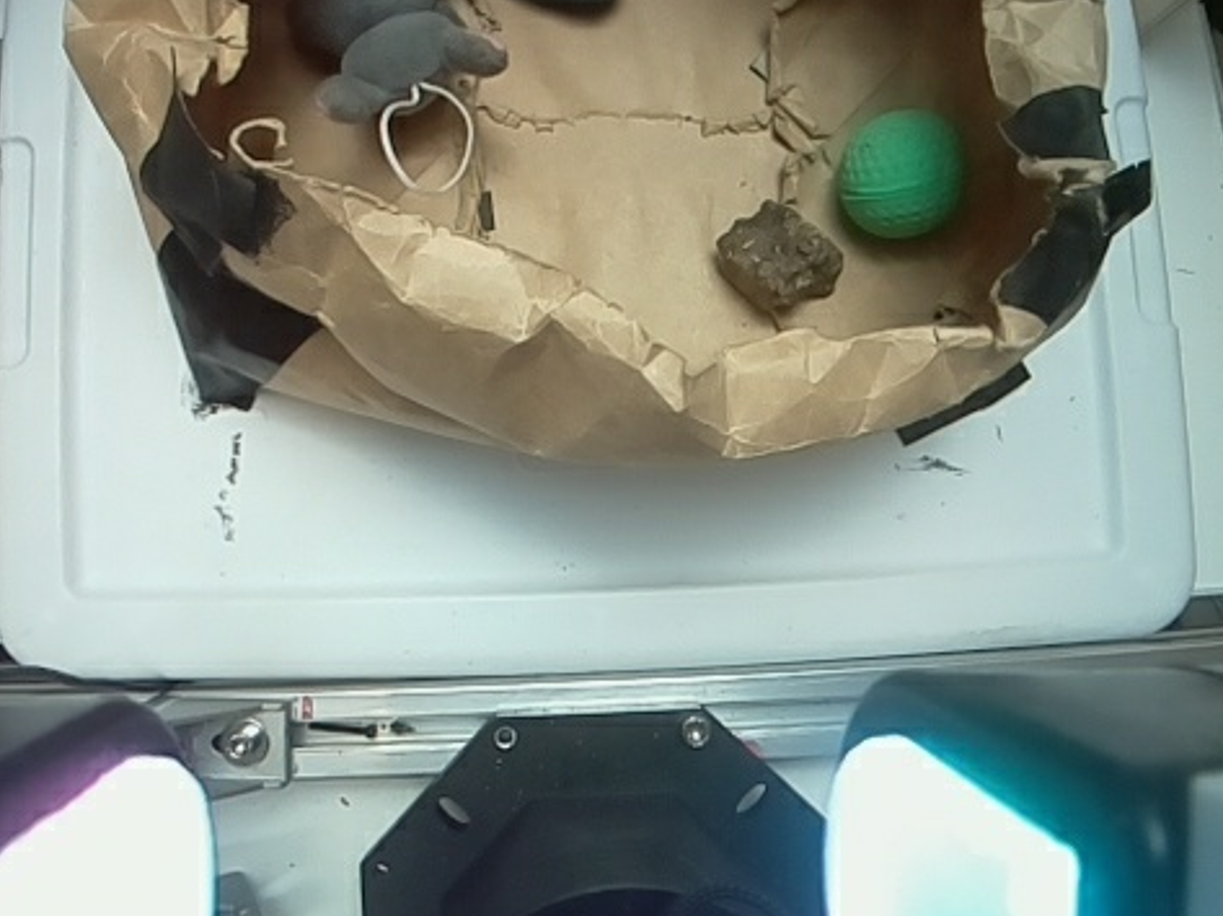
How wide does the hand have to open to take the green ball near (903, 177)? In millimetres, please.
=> approx. 39 millimetres
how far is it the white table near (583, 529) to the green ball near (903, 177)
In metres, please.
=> approx. 0.153 metres
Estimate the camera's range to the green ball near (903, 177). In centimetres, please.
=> approx. 26.5 centimetres
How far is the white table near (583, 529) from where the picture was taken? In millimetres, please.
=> approx. 288 millimetres
